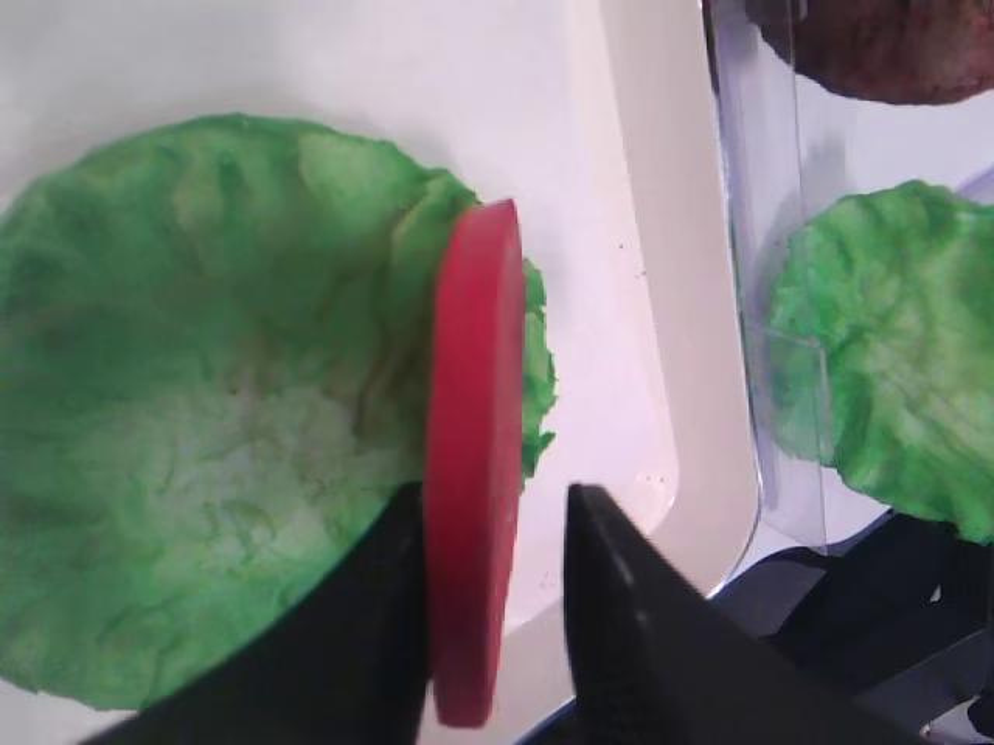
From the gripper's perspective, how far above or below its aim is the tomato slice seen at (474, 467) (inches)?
About 0.9 in up.
